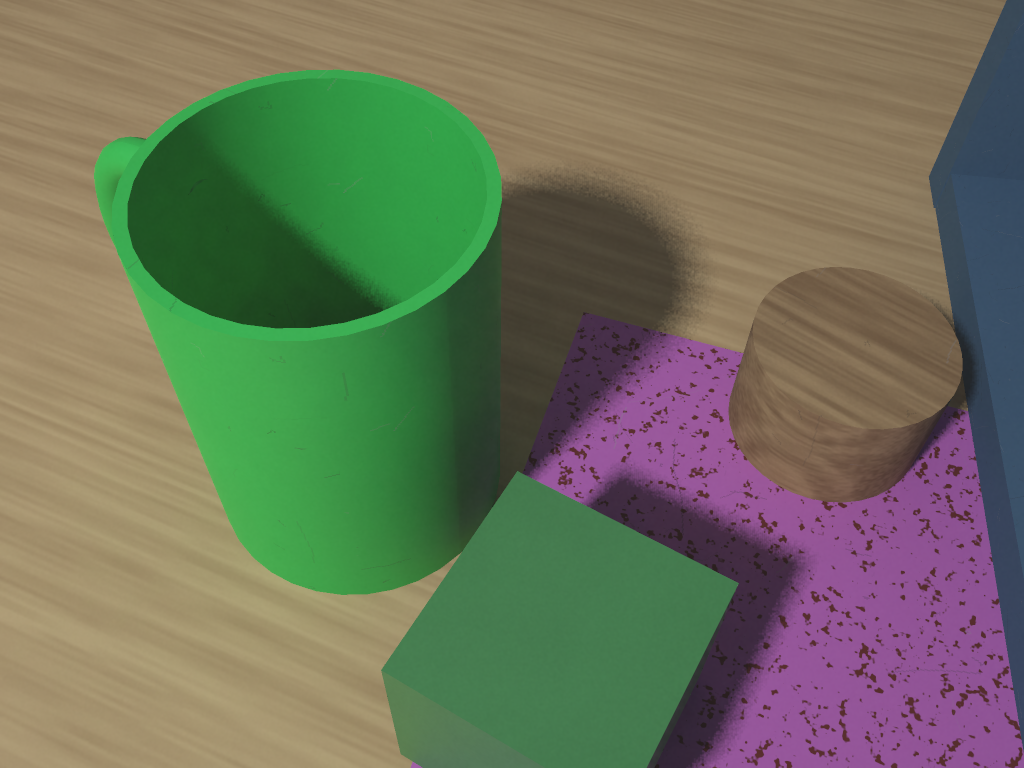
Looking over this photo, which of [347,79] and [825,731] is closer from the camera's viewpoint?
[347,79]

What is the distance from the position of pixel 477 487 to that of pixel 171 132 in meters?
0.11

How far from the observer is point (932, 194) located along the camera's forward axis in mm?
366

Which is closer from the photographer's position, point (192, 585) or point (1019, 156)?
point (192, 585)

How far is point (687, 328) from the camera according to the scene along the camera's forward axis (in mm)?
330

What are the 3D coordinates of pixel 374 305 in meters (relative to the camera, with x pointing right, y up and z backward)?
(-0.039, 0.022, -0.296)

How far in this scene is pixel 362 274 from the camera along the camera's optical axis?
286 millimetres

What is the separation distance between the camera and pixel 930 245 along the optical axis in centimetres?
35.2

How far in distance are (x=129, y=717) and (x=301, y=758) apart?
44 mm

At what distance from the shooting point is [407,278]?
0.28 metres

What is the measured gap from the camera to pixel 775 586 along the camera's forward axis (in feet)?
0.91

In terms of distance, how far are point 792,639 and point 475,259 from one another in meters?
0.14

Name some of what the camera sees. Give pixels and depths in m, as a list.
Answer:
- cylinder [842,383]: 0.272 m
- block [554,643]: 0.212 m

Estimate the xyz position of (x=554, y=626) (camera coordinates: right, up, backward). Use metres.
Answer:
(0.009, -0.049, -0.214)

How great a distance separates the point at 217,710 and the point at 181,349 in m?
0.10

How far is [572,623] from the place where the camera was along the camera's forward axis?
214 millimetres

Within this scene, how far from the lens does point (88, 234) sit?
0.35 meters
